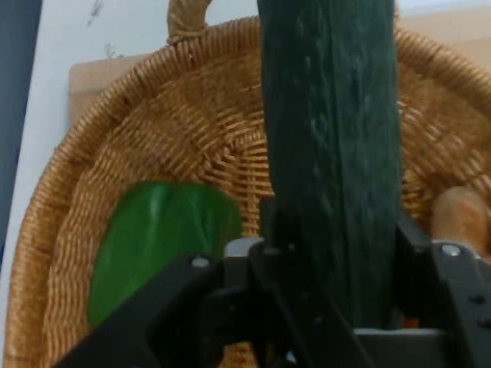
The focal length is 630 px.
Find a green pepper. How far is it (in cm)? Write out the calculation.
Pixel: (163, 221)
Edges: (94, 267), (224, 194)
Apparent size = √((224 − 94)² + (267 − 194)²) = 149 px
Actual size ≈ 7.8 cm
Distance = focal length × actual size / apparent size = 630 × 7.8 / 149 = 33.0 cm
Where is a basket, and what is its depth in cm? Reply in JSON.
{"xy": [180, 117], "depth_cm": 34.6}
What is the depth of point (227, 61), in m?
0.329
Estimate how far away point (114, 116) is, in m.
0.333
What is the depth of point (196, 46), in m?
0.321
